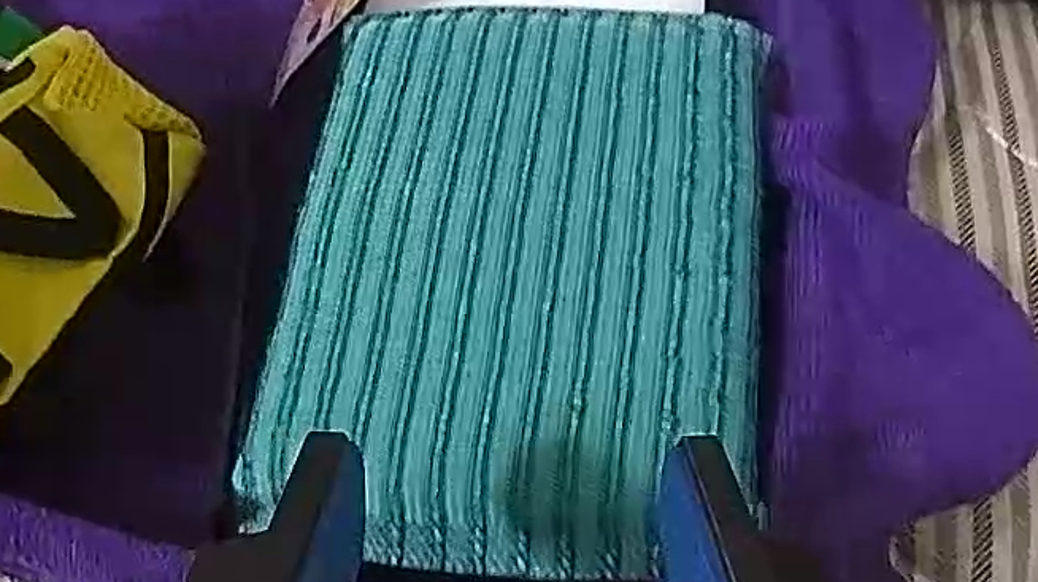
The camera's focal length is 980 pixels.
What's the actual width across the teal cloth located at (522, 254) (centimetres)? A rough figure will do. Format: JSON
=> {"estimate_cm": 8}
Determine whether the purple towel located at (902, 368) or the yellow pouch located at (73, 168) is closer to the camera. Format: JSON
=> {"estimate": "purple towel"}
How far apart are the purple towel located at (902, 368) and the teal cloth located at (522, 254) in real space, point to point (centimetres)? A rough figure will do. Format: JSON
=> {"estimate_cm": 7}
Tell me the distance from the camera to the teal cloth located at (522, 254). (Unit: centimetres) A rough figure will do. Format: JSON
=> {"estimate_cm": 17}
